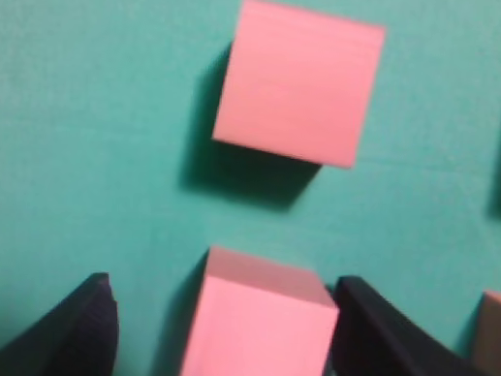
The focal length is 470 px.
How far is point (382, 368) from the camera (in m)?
0.09
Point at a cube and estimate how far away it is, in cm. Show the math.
Location: (265, 322)
Edge pixels: (192, 328), (325, 360)
Size in pixels = √((325 - 192)² + (360 - 328)²) = 137 px
True size ≈ 3.0 cm
Depth = focal length × true size / size in pixels = 470 × 3.0 / 137 = 10.3 cm
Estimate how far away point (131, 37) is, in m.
0.13
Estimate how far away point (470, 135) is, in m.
0.13
